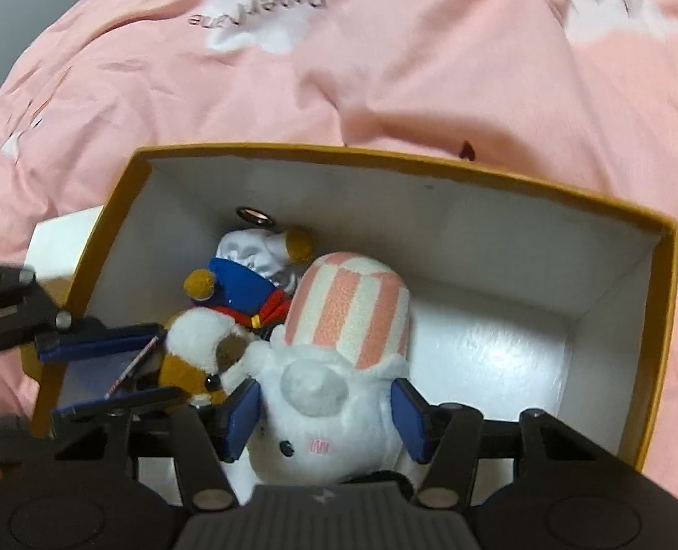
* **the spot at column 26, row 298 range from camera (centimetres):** 12.1
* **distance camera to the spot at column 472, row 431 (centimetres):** 7.7
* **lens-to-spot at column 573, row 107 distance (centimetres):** 16.5
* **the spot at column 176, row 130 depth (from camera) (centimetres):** 29.6
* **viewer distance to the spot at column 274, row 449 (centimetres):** 11.8
